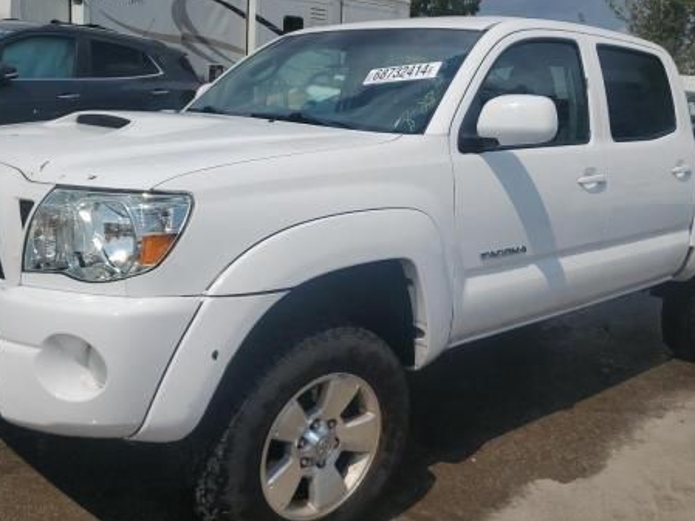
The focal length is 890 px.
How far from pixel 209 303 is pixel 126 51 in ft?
22.6

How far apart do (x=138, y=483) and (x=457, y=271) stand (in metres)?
1.47

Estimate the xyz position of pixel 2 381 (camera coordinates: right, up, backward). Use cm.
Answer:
(-98, -34, -257)

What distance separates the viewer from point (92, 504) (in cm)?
329

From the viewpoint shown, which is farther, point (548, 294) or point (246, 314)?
point (548, 294)

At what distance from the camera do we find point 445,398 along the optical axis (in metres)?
4.55

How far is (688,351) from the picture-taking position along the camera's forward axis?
17.5ft

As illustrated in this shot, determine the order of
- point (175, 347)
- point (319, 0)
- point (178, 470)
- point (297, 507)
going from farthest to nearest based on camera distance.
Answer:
1. point (319, 0)
2. point (178, 470)
3. point (297, 507)
4. point (175, 347)

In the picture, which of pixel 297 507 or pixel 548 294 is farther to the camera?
pixel 548 294

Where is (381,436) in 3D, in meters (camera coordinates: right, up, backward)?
(0.12, -0.62, -3.14)

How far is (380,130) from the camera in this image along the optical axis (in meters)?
3.32

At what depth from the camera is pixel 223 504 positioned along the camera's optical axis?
2.72 meters

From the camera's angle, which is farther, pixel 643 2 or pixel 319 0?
pixel 643 2

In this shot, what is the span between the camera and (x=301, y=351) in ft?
9.15

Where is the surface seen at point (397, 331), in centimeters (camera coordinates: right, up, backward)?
(18, -26, -323)

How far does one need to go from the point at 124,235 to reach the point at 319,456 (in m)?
1.01

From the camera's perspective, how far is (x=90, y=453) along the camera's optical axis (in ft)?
12.0

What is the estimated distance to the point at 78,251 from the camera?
2512 millimetres

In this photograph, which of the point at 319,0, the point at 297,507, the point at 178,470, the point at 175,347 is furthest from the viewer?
the point at 319,0

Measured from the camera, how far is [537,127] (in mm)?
3181

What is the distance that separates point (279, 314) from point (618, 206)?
1.97 metres

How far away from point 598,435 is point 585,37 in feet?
6.19

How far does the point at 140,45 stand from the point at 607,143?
6066mm
